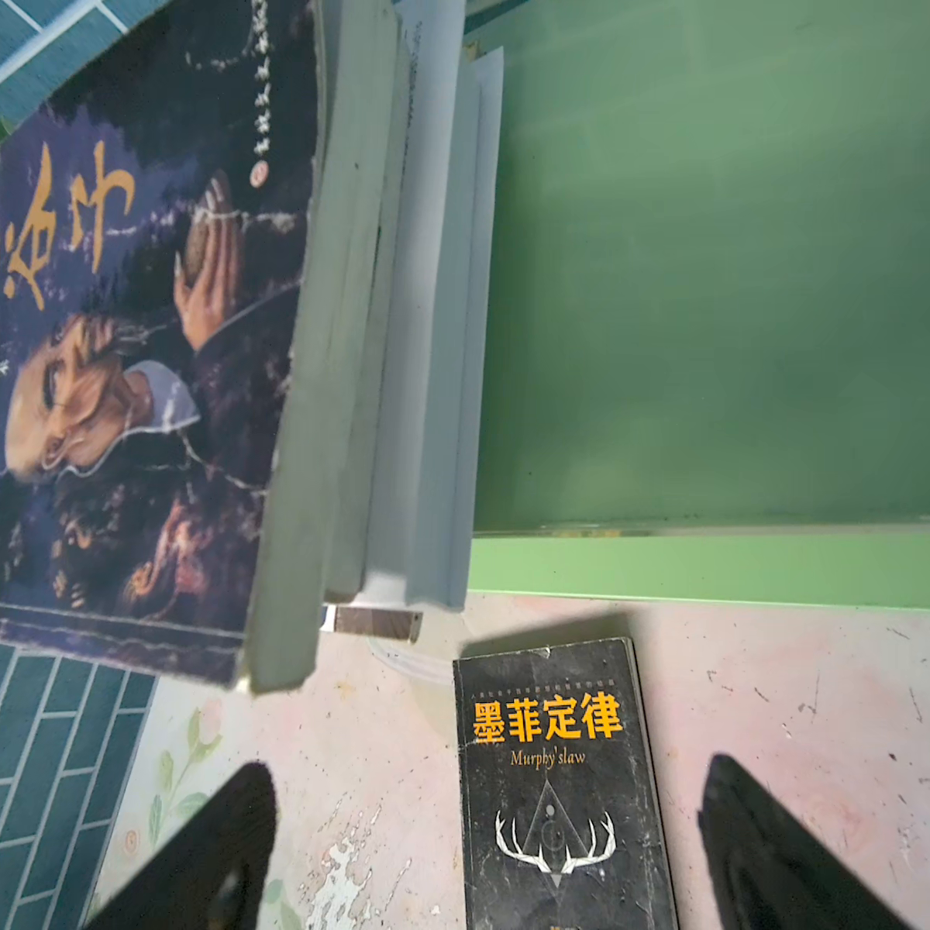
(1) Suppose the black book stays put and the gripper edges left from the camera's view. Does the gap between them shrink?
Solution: no
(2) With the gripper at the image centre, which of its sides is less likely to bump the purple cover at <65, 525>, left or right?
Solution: right
